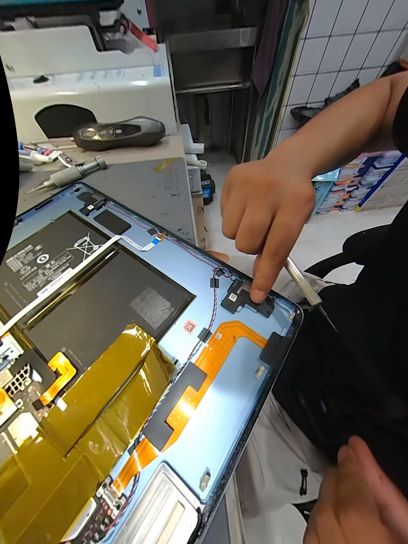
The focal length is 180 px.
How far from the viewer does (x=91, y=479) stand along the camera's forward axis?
0.10 meters

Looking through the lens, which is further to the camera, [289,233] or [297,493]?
[297,493]

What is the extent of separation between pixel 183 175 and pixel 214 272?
0.17 m

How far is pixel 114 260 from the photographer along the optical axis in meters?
0.18

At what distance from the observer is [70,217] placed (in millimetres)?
214

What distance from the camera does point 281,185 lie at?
0.408 ft

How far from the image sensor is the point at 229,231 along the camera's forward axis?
0.15 meters

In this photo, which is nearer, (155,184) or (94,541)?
(94,541)

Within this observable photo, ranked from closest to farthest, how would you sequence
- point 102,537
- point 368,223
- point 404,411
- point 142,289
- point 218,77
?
point 102,537 < point 142,289 < point 404,411 < point 218,77 < point 368,223

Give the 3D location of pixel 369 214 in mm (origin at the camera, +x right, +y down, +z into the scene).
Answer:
(1246, -432, 1352)

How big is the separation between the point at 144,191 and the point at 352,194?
154.4cm

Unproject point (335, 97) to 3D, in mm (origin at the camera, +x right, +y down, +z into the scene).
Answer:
(629, -840, 865)

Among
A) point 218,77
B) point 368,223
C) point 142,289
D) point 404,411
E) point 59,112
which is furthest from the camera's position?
point 368,223

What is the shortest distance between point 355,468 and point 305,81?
127.1 cm

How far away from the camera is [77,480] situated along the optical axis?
4.05 inches

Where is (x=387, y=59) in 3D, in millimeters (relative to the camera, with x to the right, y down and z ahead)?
(816, -943, 800)

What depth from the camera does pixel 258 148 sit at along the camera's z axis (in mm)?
1313

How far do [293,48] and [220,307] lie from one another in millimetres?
1165

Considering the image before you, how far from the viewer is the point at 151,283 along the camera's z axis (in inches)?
6.59

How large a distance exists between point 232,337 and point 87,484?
0.12m

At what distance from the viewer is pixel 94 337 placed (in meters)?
0.14

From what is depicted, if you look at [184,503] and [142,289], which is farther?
[142,289]

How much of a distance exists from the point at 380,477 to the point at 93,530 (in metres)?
0.17
